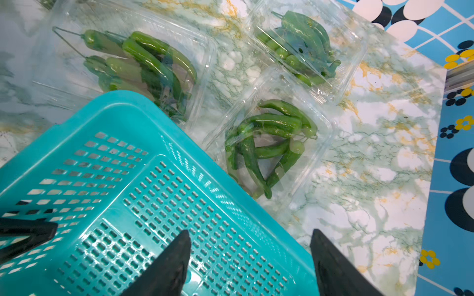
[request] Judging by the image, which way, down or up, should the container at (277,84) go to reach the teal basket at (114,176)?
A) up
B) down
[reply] B
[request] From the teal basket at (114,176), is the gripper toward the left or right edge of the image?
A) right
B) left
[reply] A
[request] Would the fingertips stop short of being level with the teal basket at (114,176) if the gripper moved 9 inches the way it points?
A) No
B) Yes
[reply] A
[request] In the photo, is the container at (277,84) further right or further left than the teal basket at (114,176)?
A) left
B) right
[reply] B
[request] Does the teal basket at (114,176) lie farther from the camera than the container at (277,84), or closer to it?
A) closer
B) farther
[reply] A
